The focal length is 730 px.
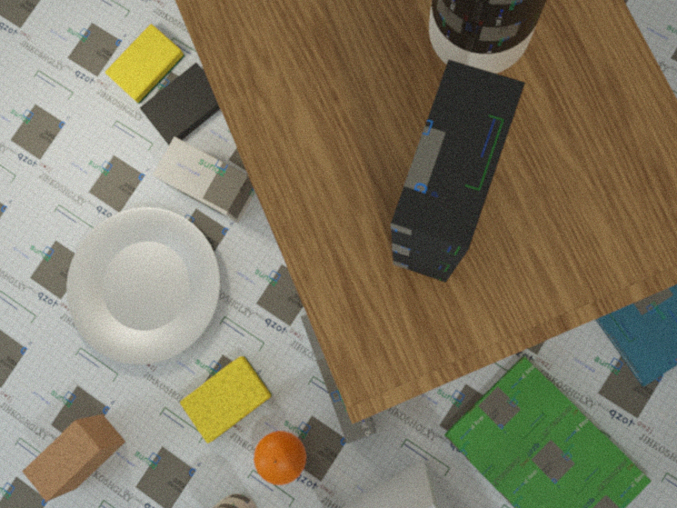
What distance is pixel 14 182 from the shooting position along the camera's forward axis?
115.5 centimetres

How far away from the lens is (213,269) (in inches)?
43.01

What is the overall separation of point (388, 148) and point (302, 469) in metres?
0.62

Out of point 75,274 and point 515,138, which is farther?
point 75,274

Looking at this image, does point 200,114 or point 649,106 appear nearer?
point 649,106

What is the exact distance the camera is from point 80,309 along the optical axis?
43.42 inches

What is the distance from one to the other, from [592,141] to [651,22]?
699mm

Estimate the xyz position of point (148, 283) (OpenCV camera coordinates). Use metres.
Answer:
(-0.291, 0.045, 1.111)

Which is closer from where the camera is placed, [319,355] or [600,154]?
[600,154]

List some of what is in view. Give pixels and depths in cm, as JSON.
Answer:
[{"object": "plate", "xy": [143, 285], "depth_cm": 111.1}, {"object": "box", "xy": [205, 180], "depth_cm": 104.8}, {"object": "sponge", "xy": [144, 64], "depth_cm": 113.7}]

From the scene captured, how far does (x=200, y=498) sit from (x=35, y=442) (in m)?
0.27

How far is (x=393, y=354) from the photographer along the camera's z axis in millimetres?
520

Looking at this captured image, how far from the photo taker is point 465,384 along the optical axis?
3.465 feet

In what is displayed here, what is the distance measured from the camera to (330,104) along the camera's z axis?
54.8 centimetres

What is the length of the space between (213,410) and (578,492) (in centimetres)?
52.4

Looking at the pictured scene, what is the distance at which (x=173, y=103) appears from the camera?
1.13 metres

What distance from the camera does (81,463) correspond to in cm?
99.2

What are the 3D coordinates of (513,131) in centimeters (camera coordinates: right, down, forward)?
(12.9, -9.0, 53.4)
